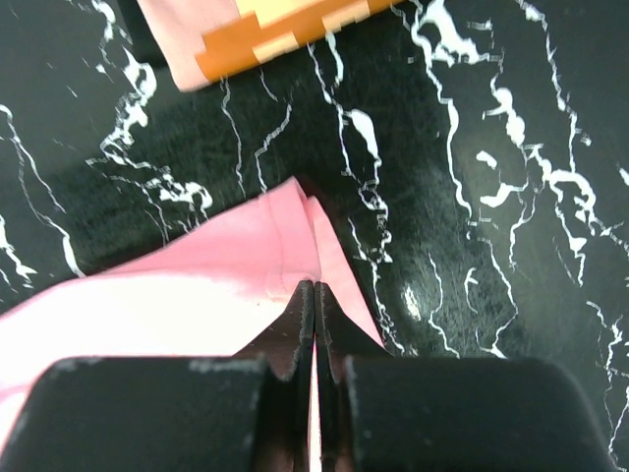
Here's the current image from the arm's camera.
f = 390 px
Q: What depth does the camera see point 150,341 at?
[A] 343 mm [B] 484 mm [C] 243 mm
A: C
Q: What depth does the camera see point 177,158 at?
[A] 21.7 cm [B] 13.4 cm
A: A
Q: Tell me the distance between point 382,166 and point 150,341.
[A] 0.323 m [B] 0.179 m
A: B
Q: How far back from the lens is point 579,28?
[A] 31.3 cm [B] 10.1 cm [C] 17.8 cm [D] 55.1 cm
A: C
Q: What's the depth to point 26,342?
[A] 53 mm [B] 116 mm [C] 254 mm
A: C
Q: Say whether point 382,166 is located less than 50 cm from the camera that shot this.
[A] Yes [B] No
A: A
